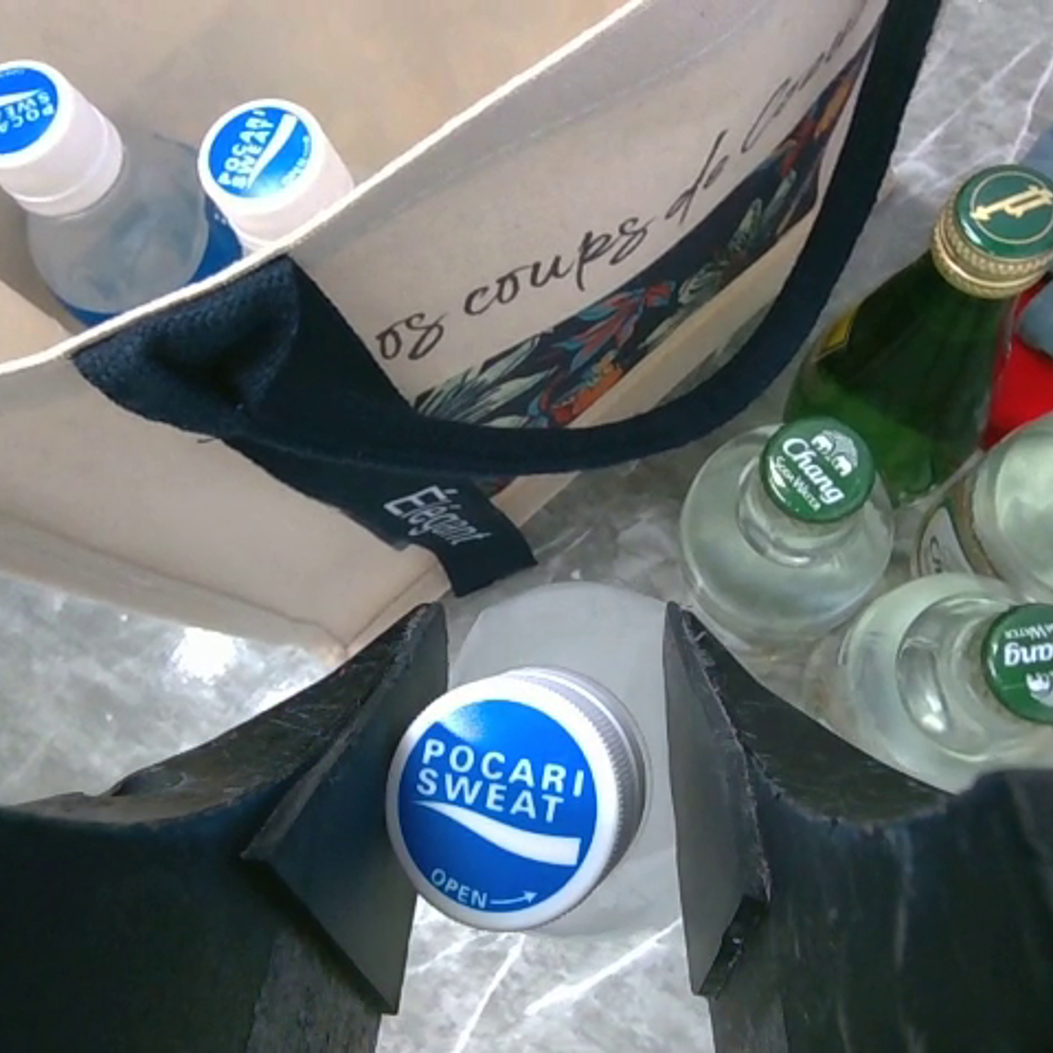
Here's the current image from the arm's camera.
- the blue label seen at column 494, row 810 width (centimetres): 2.3
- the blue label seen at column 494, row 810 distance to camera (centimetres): 9.8
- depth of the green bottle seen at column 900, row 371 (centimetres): 25.4
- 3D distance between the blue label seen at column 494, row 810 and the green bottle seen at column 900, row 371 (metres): 0.203
